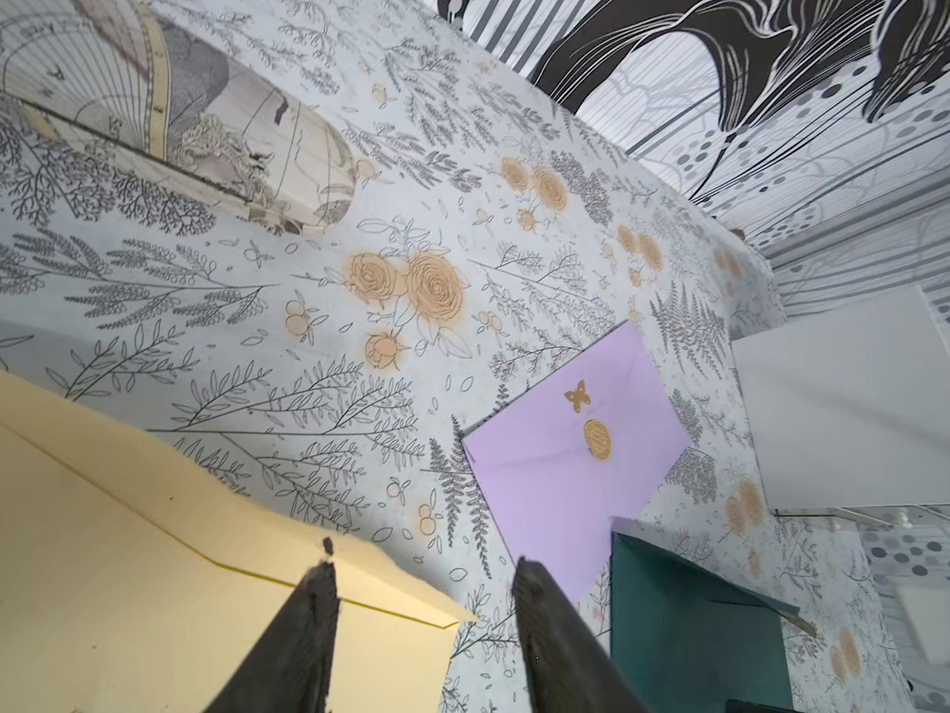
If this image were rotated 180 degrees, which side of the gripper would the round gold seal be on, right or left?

left

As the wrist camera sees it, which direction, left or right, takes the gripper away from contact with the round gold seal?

left

